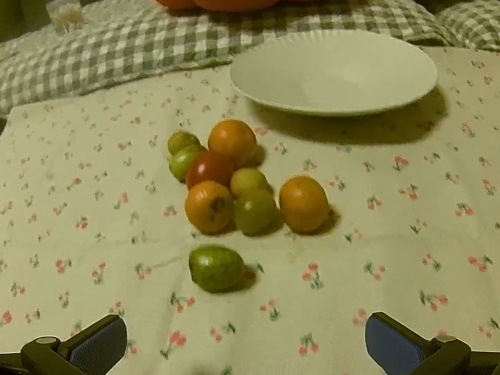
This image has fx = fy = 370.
What's the minimum gripper opening that fits around the green fruit located at (215, 266)? Roughly is fine. Use a full sentence. -> To fit around the green fruit located at (215, 266), the fingers should spread 3 centimeters.
